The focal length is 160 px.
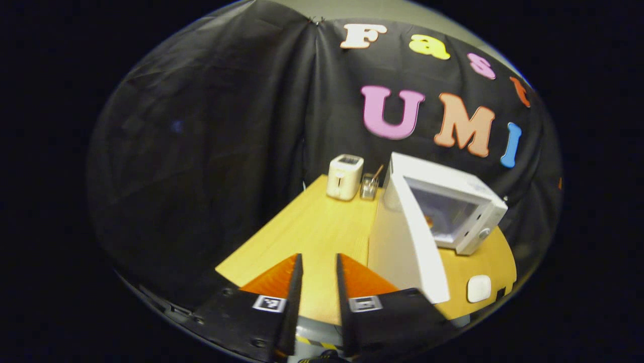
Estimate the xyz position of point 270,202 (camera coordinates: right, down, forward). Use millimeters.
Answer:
(-267, 110, 817)

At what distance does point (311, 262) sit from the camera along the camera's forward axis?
0.367 metres

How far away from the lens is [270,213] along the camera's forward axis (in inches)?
32.98

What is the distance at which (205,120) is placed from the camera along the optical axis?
0.380m

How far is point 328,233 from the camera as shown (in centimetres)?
48.6

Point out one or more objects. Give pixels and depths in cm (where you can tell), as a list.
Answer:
- toaster (344, 176): 62.7 cm
- microwave oven (447, 204)
- food (429, 220)
- tabletop (311, 227): 50.4 cm

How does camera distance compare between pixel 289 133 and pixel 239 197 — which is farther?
pixel 289 133

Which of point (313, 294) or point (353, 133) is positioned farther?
point (353, 133)

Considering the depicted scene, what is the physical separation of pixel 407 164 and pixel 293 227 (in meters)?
0.437

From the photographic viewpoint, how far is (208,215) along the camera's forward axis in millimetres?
481

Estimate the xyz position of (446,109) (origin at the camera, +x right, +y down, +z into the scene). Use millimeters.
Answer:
(611, -415, 523)

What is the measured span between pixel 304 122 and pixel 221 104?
51.4cm

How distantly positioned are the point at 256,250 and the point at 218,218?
0.279 m

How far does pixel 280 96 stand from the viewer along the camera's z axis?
2.107ft

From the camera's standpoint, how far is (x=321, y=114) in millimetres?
817

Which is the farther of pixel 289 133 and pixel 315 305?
pixel 289 133

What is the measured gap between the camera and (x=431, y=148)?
0.663 m

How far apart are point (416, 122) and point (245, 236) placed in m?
1.048
